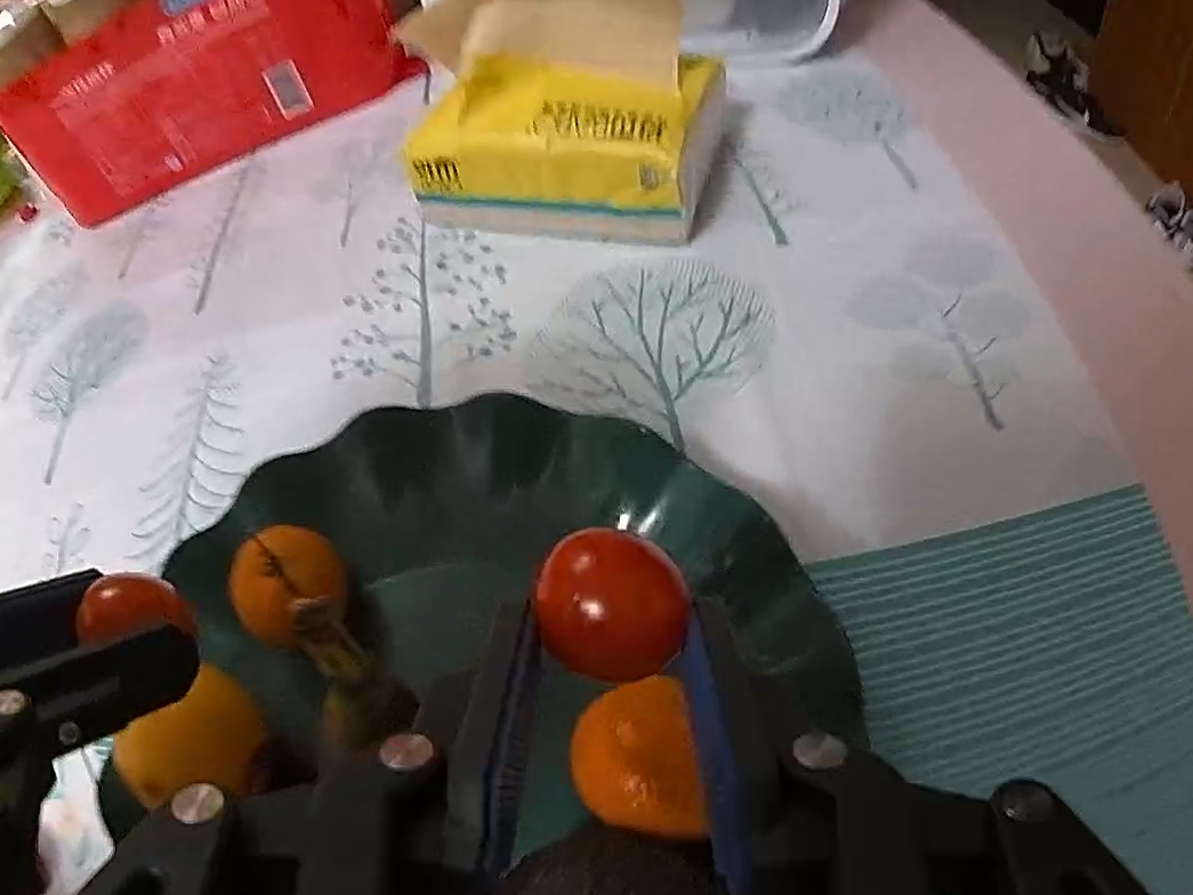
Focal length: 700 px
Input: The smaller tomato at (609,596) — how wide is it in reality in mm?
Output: The true width of the smaller tomato at (609,596) is 25mm.
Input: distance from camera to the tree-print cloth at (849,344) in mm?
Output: The z-distance from the camera to the tree-print cloth at (849,344) is 259mm.
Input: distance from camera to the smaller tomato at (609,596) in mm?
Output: Along the camera's viewing axis, the smaller tomato at (609,596) is 107mm out.
